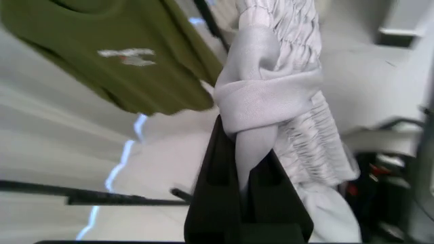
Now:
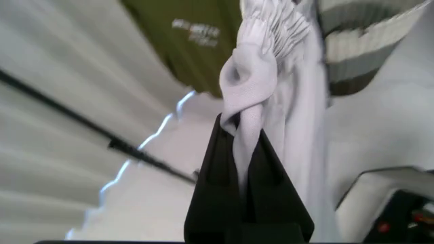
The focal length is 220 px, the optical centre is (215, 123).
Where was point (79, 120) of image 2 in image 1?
[21, 188]
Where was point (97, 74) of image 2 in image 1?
[34, 123]
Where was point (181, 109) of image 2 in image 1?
[141, 132]
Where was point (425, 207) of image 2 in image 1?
[377, 157]
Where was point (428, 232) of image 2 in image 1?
[386, 178]
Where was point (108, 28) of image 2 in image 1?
[31, 70]
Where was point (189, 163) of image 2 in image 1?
[164, 183]
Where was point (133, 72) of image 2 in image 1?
[76, 109]
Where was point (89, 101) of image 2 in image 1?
[33, 154]
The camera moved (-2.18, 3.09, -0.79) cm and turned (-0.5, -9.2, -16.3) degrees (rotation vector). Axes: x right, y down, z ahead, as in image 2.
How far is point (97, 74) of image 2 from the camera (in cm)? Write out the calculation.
Same point in image 1: (34, 123)
Lens distortion: small
Corrected for the turn = (34, 123) rotated by (0.5, 9.2, 16.3) degrees = (93, 80)
Shift in y = 80 - 74 = 6 px, too small to triangulate
Depth by eye ≈ 109.5 cm
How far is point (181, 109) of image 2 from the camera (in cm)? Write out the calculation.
Same point in image 1: (141, 132)
Lens distortion: small
Corrected for the turn = (141, 132) rotated by (0.5, 9.2, 16.3) degrees = (179, 114)
Shift in y = 114 - 109 = 5 px, too small to triangulate
Depth by eye ≈ 157.0 cm
